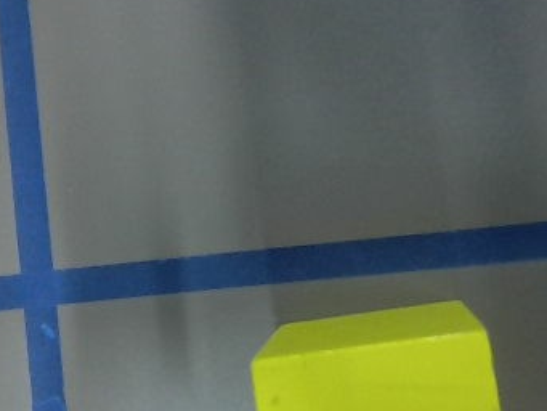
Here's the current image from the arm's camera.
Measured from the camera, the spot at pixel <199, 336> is 20.7 cm away.
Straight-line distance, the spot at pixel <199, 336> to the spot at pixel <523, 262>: 9.0 cm.
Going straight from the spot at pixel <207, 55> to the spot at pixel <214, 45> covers 0.3 cm.
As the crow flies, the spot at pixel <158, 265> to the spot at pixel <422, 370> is 8.7 cm.
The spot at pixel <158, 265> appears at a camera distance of 20.9 cm.
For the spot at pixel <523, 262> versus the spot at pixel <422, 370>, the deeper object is the spot at pixel <523, 262>.
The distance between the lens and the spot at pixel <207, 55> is 20.9 cm.
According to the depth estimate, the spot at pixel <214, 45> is 20.9 cm from the camera.
